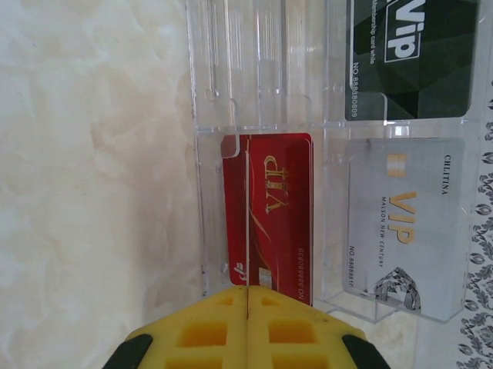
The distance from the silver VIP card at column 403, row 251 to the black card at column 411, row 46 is 9.8 centimetres.
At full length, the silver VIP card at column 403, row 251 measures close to 8.8 centimetres.
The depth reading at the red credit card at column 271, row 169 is 14.6 centimetres.
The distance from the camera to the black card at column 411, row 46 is 13.5 centimetres.
